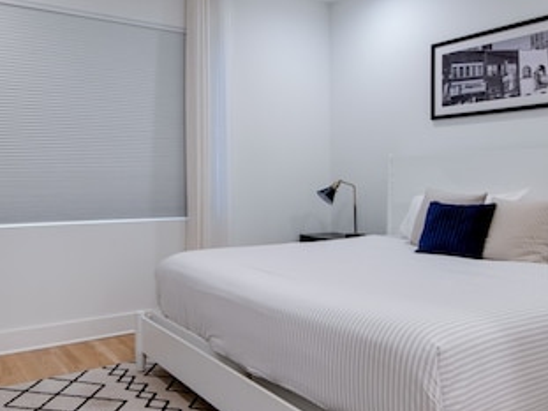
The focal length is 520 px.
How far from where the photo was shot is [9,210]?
3.29 metres

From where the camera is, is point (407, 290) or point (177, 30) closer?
point (407, 290)

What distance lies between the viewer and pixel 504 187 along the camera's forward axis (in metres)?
3.53

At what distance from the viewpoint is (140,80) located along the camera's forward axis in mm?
3827

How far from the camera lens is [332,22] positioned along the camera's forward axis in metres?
4.89

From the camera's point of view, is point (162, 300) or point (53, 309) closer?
point (162, 300)

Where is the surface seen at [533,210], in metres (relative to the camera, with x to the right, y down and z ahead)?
(1.37, 0.02, 3.00)

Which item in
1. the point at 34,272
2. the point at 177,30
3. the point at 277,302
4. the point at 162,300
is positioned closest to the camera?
the point at 277,302

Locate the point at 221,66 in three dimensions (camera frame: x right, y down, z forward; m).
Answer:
(-0.43, -1.11, 4.06)

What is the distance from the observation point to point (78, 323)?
355cm

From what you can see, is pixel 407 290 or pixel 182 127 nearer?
pixel 407 290

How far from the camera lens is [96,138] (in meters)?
3.65

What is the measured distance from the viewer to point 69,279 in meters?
3.53

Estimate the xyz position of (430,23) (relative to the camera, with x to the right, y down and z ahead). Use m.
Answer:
(1.18, -1.39, 4.07)

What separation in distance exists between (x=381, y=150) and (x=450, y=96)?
0.75 meters

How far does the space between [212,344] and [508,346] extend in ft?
3.84

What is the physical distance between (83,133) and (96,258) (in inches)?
35.7

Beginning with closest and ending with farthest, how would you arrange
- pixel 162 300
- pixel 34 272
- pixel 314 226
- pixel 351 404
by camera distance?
pixel 351 404 → pixel 162 300 → pixel 34 272 → pixel 314 226

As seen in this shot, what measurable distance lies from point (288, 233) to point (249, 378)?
259cm

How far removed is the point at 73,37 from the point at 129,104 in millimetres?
620

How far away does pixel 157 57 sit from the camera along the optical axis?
154 inches

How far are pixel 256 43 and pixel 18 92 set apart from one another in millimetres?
2020

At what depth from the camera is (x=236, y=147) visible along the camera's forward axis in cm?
432
